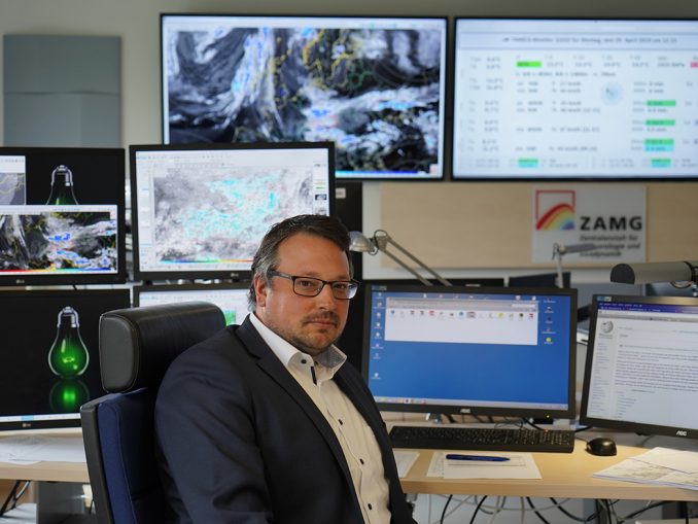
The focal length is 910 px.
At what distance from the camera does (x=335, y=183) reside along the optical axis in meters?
2.74

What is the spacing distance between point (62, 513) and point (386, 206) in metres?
2.89

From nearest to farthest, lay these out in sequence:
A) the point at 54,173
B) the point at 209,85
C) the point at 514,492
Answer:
the point at 514,492 < the point at 54,173 < the point at 209,85

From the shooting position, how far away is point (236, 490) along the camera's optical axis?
1.58 m

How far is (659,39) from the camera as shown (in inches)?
193

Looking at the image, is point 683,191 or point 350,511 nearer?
point 350,511

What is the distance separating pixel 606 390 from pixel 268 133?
2.83 m

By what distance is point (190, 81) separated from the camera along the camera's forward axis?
488 cm

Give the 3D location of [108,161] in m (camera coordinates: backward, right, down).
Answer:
(-2.62, -0.69, -0.29)

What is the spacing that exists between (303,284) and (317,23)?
10.7 ft

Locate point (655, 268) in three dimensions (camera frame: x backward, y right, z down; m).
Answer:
(-2.42, 0.81, 0.02)

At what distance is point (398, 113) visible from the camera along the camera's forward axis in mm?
4910

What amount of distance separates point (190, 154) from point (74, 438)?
2.84ft

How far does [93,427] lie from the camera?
5.31 ft

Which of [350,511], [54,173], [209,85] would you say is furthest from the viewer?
[209,85]

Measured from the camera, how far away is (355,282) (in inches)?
77.7

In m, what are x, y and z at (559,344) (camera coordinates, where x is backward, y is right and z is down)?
(-2.62, 0.60, 0.24)

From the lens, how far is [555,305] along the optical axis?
262 centimetres

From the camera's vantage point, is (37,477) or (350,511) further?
(37,477)

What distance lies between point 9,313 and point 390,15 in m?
3.00

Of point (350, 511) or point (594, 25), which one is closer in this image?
point (350, 511)

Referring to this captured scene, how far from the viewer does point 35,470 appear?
2.23 metres

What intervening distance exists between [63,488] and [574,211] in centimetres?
339
